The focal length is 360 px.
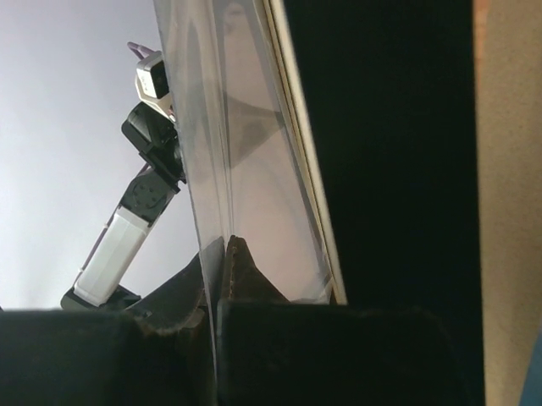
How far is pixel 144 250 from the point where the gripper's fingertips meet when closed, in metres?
0.810

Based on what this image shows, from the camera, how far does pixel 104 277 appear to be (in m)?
0.549

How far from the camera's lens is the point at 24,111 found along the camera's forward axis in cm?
73.4

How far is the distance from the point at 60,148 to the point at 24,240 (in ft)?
0.960

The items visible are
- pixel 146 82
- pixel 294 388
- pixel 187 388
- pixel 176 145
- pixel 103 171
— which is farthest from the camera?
pixel 103 171

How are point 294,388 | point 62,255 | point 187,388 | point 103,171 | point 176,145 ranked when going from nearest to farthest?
point 294,388
point 187,388
point 176,145
point 103,171
point 62,255

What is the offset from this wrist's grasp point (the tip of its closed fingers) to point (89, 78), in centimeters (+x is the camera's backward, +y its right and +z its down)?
(-56.3, -35.5, -27.5)

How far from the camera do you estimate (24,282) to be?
36.84 inches

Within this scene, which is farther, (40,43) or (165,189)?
(40,43)

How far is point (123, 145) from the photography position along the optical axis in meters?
0.778

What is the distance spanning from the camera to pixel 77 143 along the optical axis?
77.0cm

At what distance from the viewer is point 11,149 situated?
770 millimetres

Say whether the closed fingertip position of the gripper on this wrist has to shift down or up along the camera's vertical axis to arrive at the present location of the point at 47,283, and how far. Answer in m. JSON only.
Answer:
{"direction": "down", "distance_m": 0.205}

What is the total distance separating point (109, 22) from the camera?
66.9cm

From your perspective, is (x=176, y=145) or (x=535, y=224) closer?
(x=535, y=224)

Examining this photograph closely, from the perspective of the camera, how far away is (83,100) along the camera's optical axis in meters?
0.730

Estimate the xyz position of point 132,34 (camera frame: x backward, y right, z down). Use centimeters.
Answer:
(-67.9, -27.0, -33.0)

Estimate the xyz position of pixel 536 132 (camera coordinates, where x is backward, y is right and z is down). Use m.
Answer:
(-0.077, 0.053, -0.014)

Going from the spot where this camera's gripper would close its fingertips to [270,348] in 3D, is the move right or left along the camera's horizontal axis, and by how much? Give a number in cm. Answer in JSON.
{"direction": "right", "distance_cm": 2.0}

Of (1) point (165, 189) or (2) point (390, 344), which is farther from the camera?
(1) point (165, 189)

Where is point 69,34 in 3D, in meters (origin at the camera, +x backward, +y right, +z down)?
(-0.674, -0.398, -0.334)

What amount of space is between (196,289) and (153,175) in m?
0.433

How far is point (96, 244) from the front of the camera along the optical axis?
1.752ft

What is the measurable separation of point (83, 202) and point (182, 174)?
18.62 inches

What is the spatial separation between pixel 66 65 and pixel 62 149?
185 millimetres

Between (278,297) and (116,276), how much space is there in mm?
536

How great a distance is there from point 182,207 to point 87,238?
266 mm
